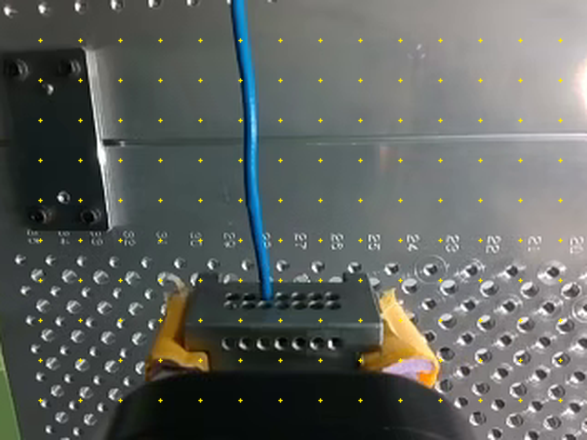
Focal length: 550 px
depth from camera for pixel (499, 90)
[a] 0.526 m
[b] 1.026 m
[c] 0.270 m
c

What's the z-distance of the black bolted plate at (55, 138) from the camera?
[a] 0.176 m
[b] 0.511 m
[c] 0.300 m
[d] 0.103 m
c

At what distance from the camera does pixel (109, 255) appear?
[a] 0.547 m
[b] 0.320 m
b

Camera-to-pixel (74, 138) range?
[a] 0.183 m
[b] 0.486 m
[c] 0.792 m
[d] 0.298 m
d

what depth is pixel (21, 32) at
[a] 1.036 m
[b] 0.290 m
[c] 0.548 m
b

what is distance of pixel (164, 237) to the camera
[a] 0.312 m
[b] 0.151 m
a

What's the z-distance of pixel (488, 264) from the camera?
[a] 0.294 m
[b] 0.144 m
a

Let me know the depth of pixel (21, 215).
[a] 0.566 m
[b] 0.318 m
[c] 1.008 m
b

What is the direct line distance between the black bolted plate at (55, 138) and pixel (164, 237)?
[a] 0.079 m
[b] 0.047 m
a

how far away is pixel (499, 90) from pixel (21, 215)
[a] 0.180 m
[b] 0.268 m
b

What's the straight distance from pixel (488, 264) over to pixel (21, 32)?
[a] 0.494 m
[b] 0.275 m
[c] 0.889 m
b

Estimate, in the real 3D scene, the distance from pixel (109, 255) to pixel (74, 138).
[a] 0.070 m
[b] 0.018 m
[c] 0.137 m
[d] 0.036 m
a

